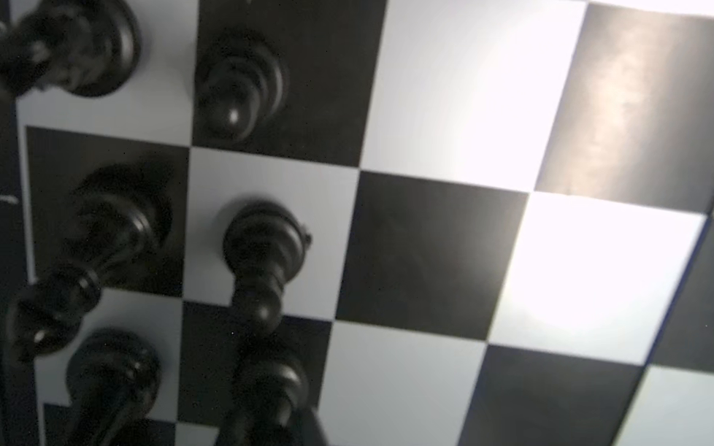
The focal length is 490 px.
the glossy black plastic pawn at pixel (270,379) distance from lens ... 104 millimetres
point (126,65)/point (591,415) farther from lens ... point (591,415)
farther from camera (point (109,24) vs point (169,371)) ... point (169,371)
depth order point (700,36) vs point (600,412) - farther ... point (600,412)
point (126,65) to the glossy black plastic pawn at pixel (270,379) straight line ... 65 millimetres
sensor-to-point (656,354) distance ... 116 millimetres
